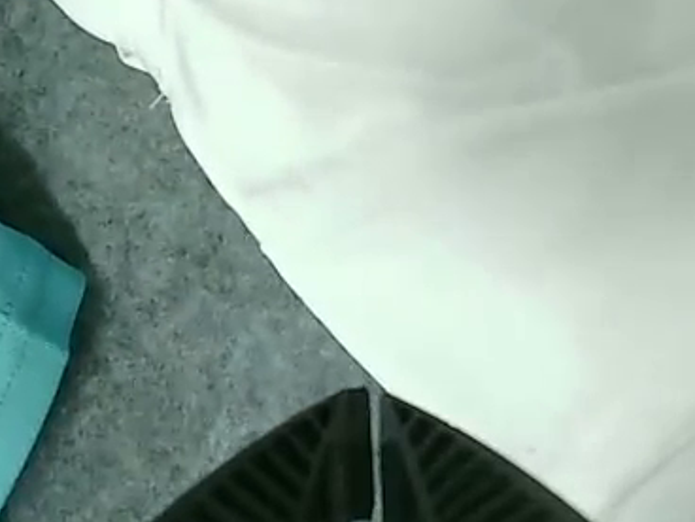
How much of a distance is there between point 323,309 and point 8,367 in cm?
7.4

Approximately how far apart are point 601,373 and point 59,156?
146 millimetres

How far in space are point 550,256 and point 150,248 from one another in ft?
0.330

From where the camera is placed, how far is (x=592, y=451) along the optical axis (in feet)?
0.647

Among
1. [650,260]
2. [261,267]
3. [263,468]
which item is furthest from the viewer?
[261,267]

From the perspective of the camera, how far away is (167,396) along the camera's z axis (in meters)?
0.224

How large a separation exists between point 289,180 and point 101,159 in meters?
0.052

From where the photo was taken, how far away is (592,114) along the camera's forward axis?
19.0 cm

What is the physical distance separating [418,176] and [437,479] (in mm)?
102

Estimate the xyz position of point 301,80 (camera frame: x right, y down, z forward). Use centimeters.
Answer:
(-1.0, -4.0, 19.3)

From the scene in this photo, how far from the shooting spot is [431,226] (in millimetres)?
202

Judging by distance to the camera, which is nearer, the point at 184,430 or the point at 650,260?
the point at 650,260

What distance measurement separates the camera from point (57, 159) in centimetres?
22.6

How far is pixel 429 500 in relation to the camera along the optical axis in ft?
0.352

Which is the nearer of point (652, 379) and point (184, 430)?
point (652, 379)

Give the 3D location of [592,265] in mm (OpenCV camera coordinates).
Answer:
(56, 1, 193)

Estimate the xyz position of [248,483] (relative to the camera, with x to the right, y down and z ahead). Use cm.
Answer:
(-1.2, 2.8, 10.9)

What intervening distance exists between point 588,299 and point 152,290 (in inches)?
4.30

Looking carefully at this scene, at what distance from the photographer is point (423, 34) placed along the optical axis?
0.196 meters

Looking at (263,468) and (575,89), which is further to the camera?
(575,89)

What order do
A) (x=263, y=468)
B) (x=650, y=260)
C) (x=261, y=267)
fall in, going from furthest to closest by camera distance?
(x=261, y=267) → (x=650, y=260) → (x=263, y=468)

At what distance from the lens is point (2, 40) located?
0.227m

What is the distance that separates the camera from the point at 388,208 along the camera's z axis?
0.204 m
